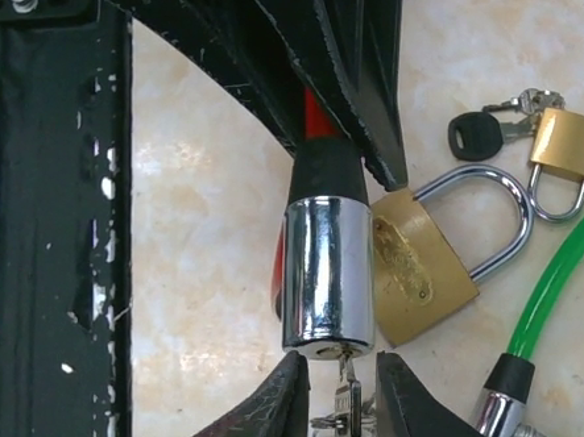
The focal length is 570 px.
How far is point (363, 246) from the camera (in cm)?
15.0
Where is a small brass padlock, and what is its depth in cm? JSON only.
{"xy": [570, 144], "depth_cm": 29.0}
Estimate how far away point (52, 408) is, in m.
0.277
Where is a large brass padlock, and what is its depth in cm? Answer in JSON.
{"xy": [408, 267], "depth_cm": 27.4}
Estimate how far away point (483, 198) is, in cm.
29.8
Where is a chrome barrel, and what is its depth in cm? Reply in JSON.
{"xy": [327, 275], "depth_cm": 14.4}
